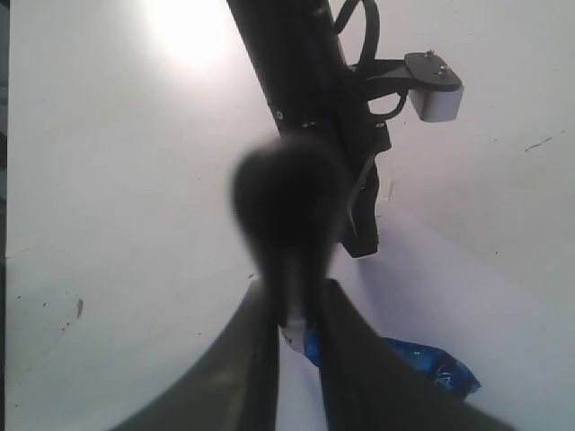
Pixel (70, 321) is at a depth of 38.2 centimetres.
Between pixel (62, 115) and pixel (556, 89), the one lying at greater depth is pixel (62, 115).
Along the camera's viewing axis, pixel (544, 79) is 44.6 centimetres out.
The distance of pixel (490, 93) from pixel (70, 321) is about 44.7 centimetres.
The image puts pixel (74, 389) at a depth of 34.6 centimetres.
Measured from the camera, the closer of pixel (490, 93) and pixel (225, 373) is pixel (225, 373).
